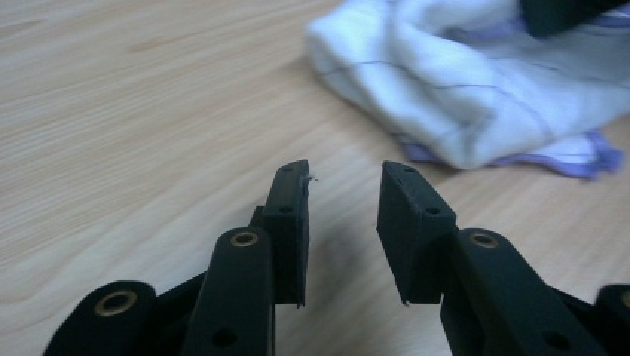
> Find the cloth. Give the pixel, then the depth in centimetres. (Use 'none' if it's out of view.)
(461,95), 12 centimetres
